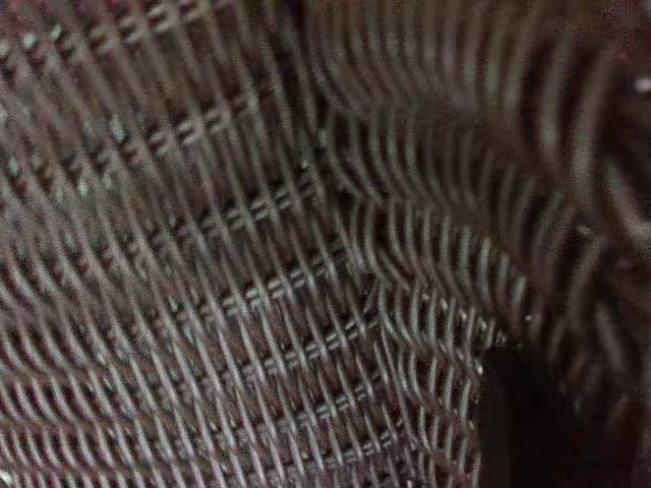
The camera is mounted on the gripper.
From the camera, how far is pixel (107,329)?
Roughly 7.2in
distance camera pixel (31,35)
Roughly 5.6in
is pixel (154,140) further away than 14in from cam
Nope
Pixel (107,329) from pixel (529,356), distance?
Roughly 4.7in
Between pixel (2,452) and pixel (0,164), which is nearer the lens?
Pixel (0,164)
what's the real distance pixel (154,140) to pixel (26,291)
Roughly 2.4in
